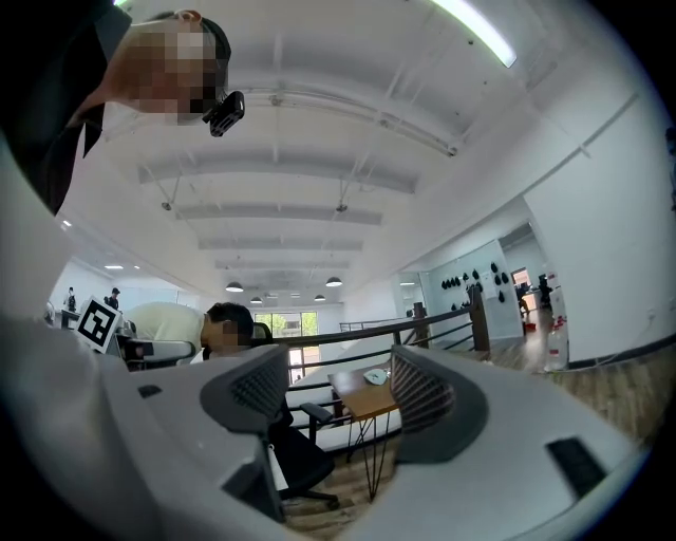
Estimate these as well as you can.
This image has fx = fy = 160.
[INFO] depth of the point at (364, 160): 8 feet
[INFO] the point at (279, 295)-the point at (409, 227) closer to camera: the point at (409, 227)
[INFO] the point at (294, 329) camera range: 23 feet
